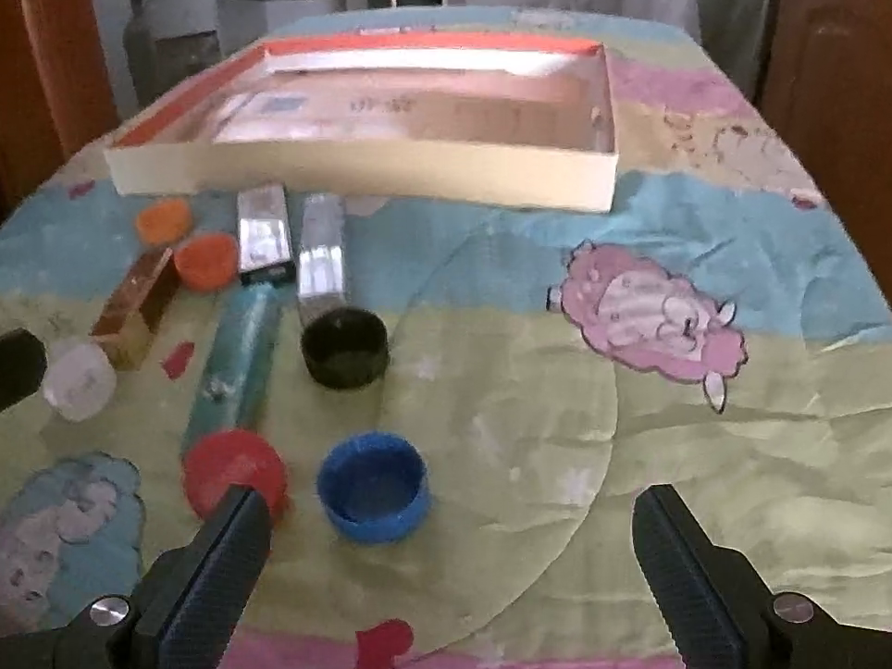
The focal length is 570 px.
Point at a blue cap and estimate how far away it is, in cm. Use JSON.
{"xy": [371, 480], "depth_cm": 15.7}
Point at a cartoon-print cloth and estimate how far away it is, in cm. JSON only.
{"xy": [705, 338], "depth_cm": 20.5}
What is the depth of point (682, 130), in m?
0.35
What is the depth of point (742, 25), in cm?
132.5
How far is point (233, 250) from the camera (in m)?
0.24
